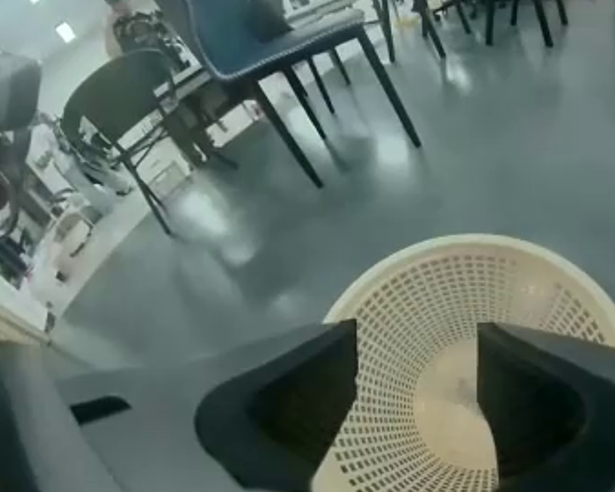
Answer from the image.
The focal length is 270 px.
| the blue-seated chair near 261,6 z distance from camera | 31.7 inches |
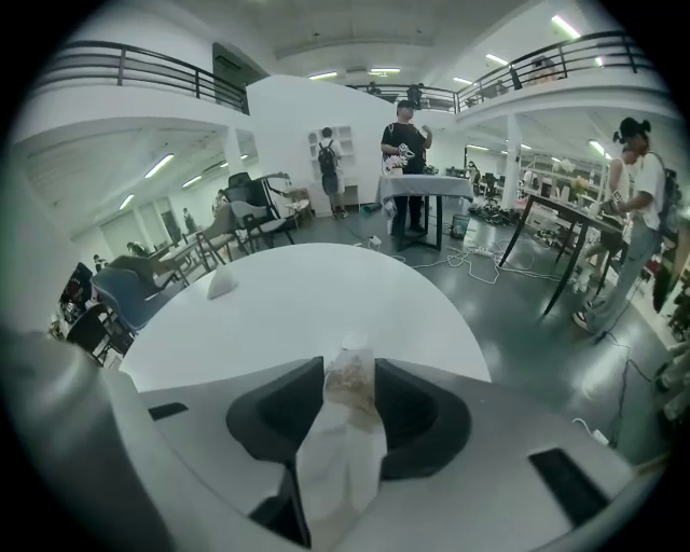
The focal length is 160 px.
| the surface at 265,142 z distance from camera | 119.0 inches |
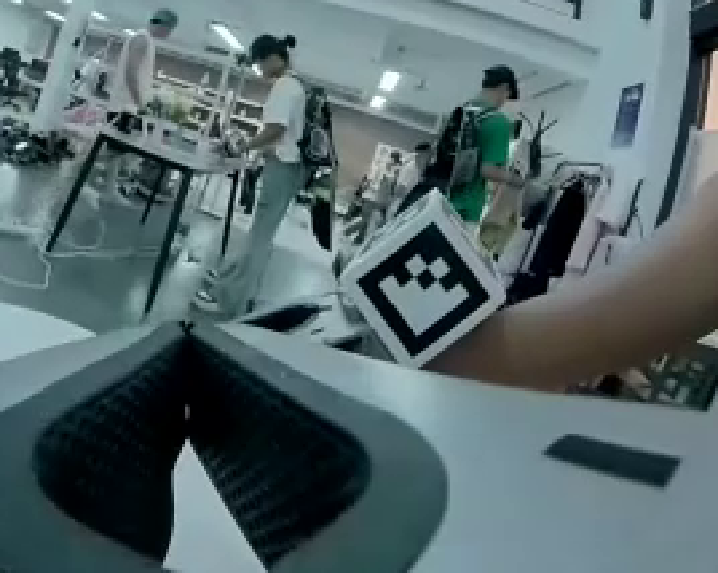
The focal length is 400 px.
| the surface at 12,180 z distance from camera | 90.7 inches |
